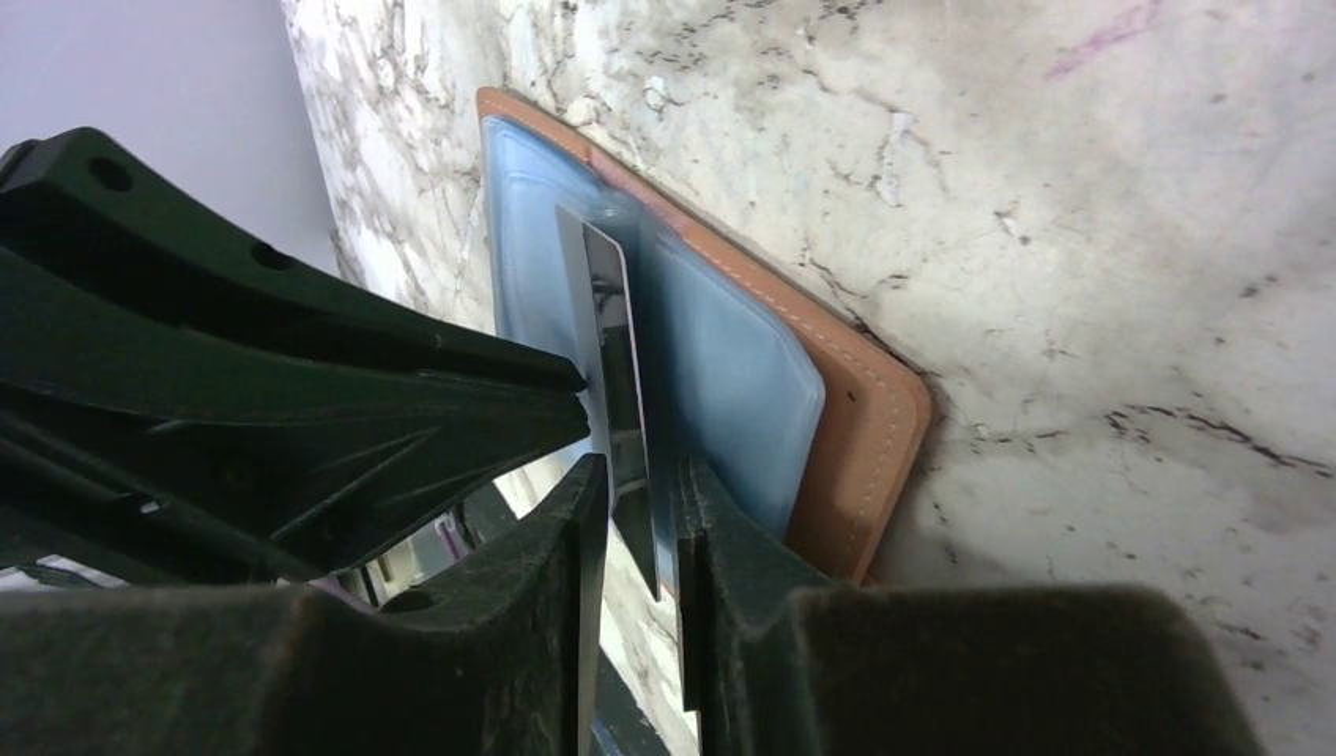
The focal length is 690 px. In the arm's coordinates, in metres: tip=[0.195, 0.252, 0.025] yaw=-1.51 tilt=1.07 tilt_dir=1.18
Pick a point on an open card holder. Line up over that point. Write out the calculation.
Open card holder: pixel (859, 418)
Where the gripper would land: (672, 456)
Error right in the image ≈ 0.048 m
Error up in the image ≈ 0.033 m
Image right, in the arm's axes = (cos(yaw), sin(yaw)) = (cos(-1.51), sin(-1.51)) = (0.061, -0.998)
Image up, in the arm's axes = (-sin(yaw), cos(yaw)) = (0.998, 0.061)
Move = error right · image right + error up · image up = 0.048 · (0.061, -0.998) + 0.033 · (0.998, 0.061) = (0.036, -0.046) m
Goal = tip + move = (0.195, 0.252) + (0.036, -0.046) = (0.231, 0.206) m
Length of the move = √(0.036² + (-0.046)²) = 0.058 m
Lined up to begin with (within 0.02 m)? 0.058 ≥ 0.02, so no
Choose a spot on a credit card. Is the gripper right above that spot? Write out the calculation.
Credit card: pixel (618, 339)
Where the gripper would land: (672, 456)
Error right in the image ≈ -0.015 m
Error up in the image ≈ 0.024 m
Image right, in the arm's axes = (cos(yaw), sin(yaw)) = (cos(-1.51), sin(-1.51)) = (0.061, -0.998)
Image up, in the arm's axes = (-sin(yaw), cos(yaw)) = (0.998, 0.061)
Move = error right · image right + error up · image up = -0.015 · (0.061, -0.998) + 0.024 · (0.998, 0.061) = (0.023, 0.016) m
Goal = tip + move = (0.195, 0.252) + (0.023, 0.016) = (0.218, 0.268) m
Length of the move = √(0.023² + 0.016²) = 0.028 m
Lined up (within 0.02 m)? 0.028 ≥ 0.02, so no
